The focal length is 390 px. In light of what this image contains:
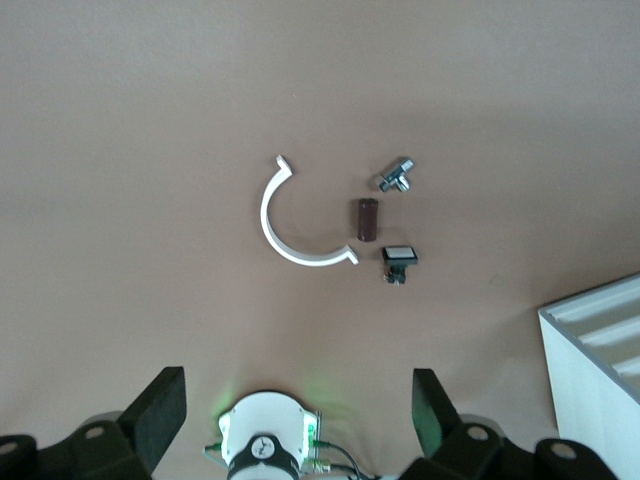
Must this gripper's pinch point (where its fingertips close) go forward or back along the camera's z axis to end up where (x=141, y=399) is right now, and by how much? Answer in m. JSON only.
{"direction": "back", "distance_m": 0.040}

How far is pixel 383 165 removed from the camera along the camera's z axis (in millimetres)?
568

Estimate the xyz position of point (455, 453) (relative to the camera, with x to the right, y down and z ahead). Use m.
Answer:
(0.033, 0.053, 0.097)

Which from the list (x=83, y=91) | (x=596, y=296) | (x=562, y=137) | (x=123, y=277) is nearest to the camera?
(x=83, y=91)

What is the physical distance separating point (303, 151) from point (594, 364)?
20.42 inches

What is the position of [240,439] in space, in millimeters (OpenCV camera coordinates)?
(-144, 339, 669)

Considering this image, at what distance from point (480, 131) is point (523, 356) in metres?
0.448

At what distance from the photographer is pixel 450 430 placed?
0.114 metres

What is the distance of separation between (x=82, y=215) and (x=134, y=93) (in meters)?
0.201

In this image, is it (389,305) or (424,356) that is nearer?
(389,305)

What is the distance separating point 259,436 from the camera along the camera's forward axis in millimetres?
666

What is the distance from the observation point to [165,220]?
1.910 ft

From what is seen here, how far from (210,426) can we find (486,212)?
2.136 ft

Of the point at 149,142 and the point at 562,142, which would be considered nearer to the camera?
the point at 149,142

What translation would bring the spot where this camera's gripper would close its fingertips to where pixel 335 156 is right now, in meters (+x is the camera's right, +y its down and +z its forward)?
(0.028, -0.189, 0.394)

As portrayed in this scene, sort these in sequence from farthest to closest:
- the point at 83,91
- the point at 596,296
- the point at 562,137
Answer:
the point at 596,296 → the point at 562,137 → the point at 83,91

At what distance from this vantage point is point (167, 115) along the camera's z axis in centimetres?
52.1

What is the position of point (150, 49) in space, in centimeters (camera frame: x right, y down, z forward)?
(-21.9, -24.7, 48.7)

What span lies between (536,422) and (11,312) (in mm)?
1018

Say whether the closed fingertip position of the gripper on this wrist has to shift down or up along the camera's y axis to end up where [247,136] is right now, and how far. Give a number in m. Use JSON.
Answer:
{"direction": "up", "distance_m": 0.212}

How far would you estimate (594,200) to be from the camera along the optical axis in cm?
61.2

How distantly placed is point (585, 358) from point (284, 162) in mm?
529

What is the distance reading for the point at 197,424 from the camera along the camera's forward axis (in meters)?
0.760

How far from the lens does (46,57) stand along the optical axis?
0.484 m

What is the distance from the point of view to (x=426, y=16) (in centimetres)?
49.1

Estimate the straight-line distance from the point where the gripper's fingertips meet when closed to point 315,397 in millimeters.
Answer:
629
